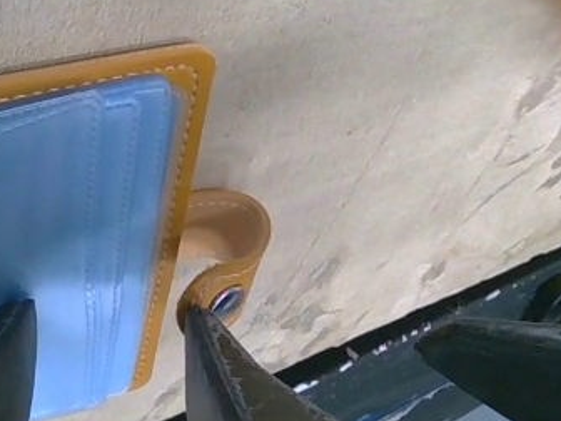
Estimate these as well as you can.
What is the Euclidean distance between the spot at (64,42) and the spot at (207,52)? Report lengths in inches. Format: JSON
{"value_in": 1.2}

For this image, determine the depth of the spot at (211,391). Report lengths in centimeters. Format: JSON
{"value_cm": 10.0}

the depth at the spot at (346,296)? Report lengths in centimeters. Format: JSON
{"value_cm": 25.8}

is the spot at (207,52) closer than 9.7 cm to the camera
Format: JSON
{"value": false}

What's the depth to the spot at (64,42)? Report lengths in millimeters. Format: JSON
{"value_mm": 117}

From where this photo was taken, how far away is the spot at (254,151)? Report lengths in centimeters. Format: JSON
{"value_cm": 17.0}

